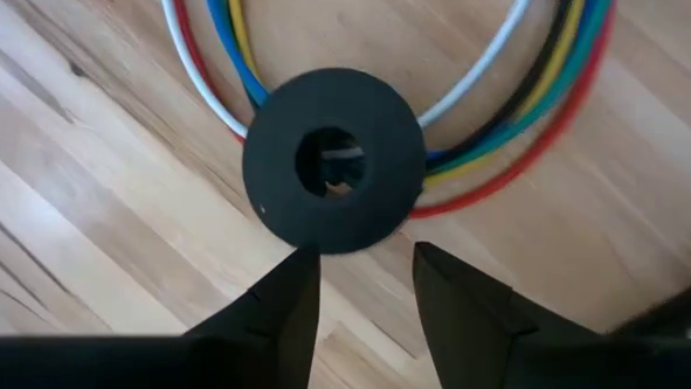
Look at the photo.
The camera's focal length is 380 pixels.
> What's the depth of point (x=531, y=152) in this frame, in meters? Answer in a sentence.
In camera coordinates, point (x=531, y=152) has a depth of 0.154m.
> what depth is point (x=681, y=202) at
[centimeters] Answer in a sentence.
From the lens, point (x=681, y=202) is about 14.8cm away.
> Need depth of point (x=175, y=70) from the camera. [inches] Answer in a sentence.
Looking through the camera, point (x=175, y=70) is about 7.3in away.
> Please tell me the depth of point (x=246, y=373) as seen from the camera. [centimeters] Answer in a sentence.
From where the picture was taken, point (x=246, y=373) is about 4.0cm away.
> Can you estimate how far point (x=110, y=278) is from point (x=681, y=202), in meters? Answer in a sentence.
The direct distance between point (x=681, y=202) and point (x=110, y=278) works out to 0.308m.
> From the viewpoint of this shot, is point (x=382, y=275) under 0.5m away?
yes
